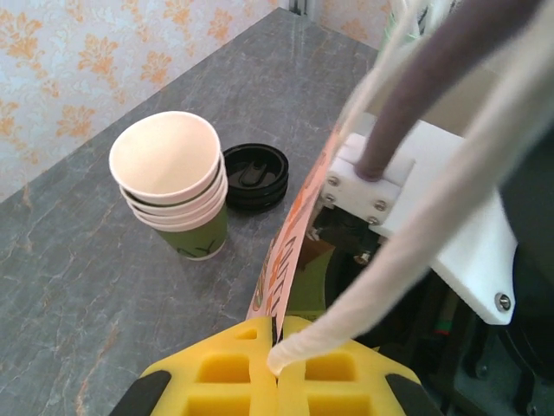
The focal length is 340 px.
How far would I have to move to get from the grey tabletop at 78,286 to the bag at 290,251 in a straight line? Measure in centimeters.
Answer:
36.0 cm.
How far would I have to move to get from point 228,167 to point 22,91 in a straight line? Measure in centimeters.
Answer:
25.2 cm.
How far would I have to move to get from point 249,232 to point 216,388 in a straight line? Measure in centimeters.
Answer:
35.5 cm.
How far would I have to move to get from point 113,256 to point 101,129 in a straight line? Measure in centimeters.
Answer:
21.2 cm.
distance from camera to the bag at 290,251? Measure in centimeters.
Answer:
10.9 cm.
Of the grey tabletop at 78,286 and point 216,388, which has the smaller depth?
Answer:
Point 216,388.
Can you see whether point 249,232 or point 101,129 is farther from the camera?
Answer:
Point 101,129.
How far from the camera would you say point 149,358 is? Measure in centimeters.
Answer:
34.2 cm.
